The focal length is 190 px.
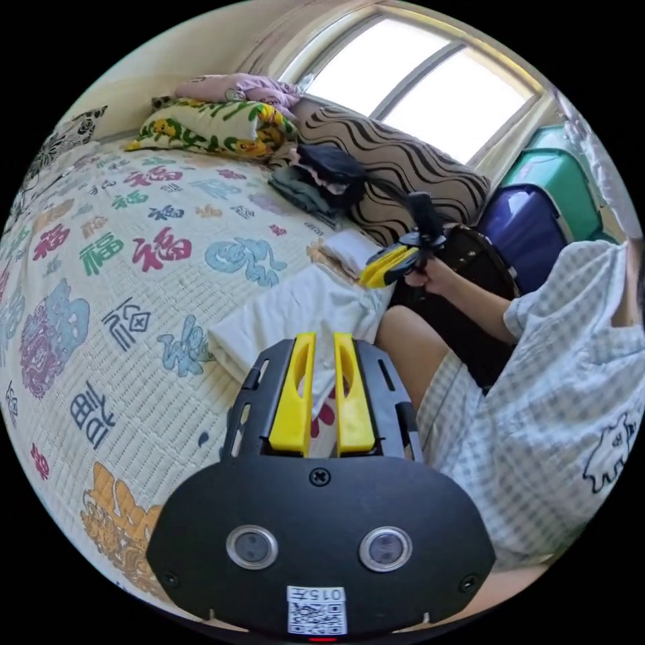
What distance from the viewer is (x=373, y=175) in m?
0.936

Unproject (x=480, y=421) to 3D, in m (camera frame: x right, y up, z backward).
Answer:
(0.367, -0.218, -0.322)

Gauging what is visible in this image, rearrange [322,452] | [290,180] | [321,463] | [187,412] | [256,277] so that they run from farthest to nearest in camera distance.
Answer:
[290,180] → [256,277] → [322,452] → [187,412] → [321,463]

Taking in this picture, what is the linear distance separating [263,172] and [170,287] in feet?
3.692

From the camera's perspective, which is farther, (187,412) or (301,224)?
(301,224)

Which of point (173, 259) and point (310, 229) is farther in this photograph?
point (310, 229)

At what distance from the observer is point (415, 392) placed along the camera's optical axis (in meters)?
0.462

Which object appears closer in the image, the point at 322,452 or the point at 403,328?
the point at 322,452

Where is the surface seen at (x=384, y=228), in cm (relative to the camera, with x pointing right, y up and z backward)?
(37.4, 63.7, -105.6)

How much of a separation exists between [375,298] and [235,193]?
70.8 cm

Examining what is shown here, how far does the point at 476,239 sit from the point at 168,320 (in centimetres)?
112.4

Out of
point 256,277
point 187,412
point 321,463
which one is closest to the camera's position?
point 321,463

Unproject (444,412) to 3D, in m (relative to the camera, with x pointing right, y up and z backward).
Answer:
(0.289, -0.202, -0.377)

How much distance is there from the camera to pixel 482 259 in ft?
2.104

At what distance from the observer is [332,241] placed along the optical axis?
0.681m

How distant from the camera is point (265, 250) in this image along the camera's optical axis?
49.6cm

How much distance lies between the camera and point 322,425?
0.334 metres

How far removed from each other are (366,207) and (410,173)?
0.361 meters

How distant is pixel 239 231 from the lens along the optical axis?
1.603ft

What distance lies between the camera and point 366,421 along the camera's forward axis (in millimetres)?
69

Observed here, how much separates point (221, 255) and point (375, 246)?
29.80 inches

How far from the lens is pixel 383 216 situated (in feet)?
3.368

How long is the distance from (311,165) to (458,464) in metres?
1.230
